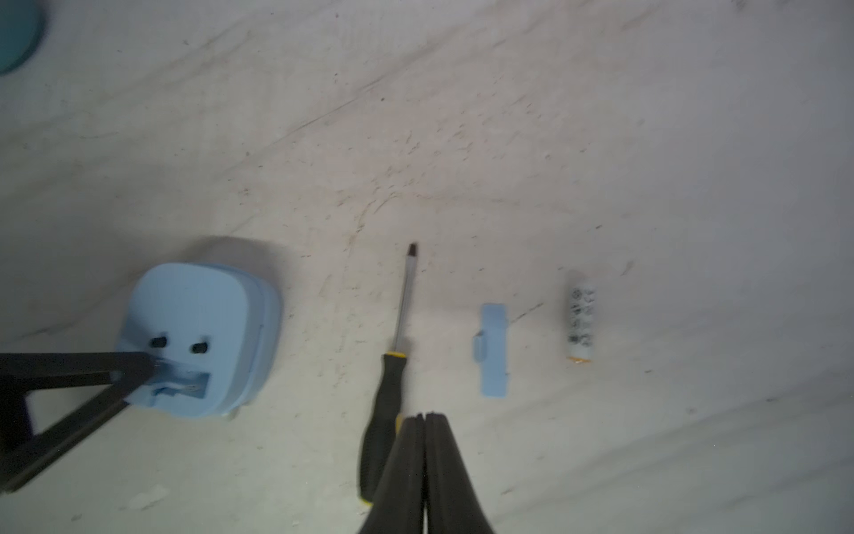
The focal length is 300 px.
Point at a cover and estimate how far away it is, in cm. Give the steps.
Pixel: (493, 352)
Opposite edges: (473, 350), (506, 351)
Size in pixels = sqrt((506 - 473)^2 + (351 - 350)^2) = 33 px
Actual size: about 2.3 cm
Distance from the camera = focal length * actual size / size in pixels = 300 * 2.3 / 33 = 20.9 cm
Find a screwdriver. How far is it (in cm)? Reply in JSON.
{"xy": [398, 352], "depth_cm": 21.6}
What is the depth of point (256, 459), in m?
0.214
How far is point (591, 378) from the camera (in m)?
0.199
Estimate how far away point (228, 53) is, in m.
0.283
